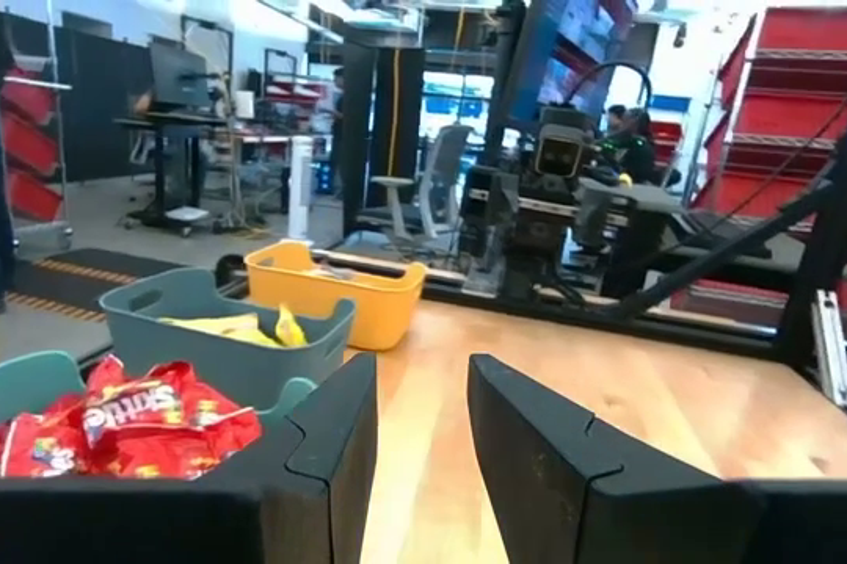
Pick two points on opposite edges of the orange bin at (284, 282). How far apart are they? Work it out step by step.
Physical size ≈ 18.9 cm
Opposite edges: (249, 281), (412, 310)
Apparent size = √((412 - 249)² + (310 - 281)²) = 166 px
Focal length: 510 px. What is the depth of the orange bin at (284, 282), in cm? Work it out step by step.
Distance from the camera = focal length · physical size / apparent size = 510 · 18.9 / 166 = 58.1 cm
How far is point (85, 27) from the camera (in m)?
3.977
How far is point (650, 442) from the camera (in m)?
0.457
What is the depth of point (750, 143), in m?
2.172
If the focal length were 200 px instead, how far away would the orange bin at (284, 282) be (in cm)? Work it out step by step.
Distance from the camera = focal length · physical size / apparent size = 200 · 18.9 / 166 = 22.8 cm
